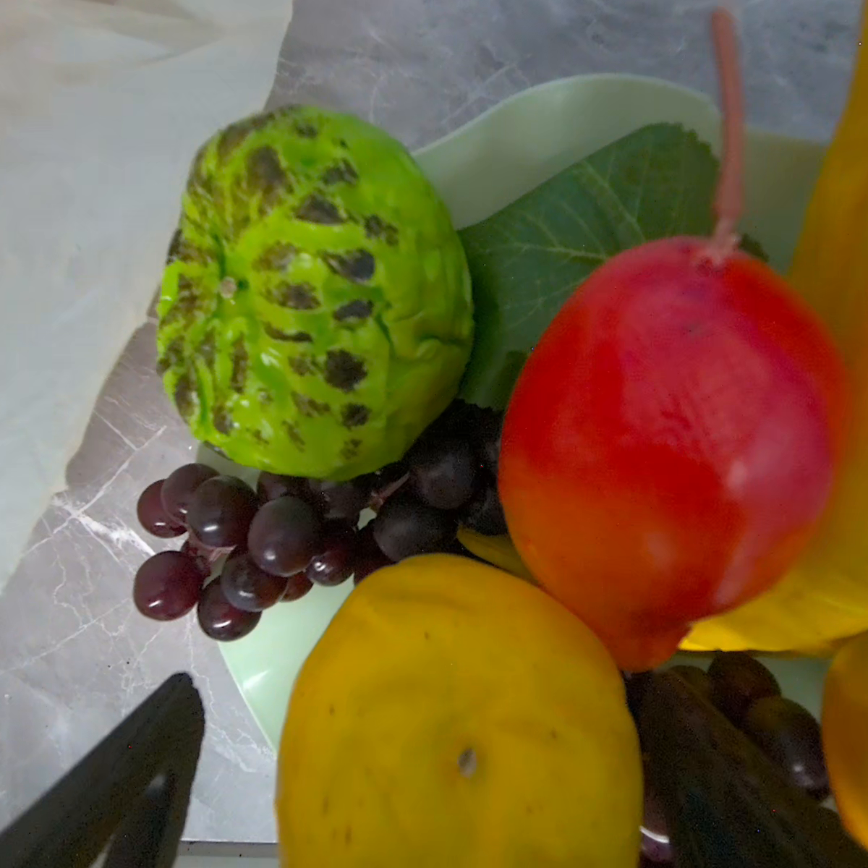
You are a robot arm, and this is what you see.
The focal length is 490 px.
Question: I'm trying to figure out the layout here. Is the bumpy green fruit near <317, 309> on the left or the right of the pale green dish near <529, 137> in the photo?
Answer: Left

Question: Relative to the camera, is the orange-green fruit near <457, 754> closer or farther than the pale green dish near <529, 137>?
Answer: Closer

Question: What camera-frame translation would place the bumpy green fruit near <317, 309> exactly where the orange-green fruit near <457, 754> is (left/right, up/down, forward/back)? (in centimetres)
Answer: 2.3 cm to the right; 6.5 cm down; 0.9 cm back

Question: In the image, should the pale green dish near <529, 137> move up or down to reach the orange-green fruit near <457, 754>?
Answer: Down

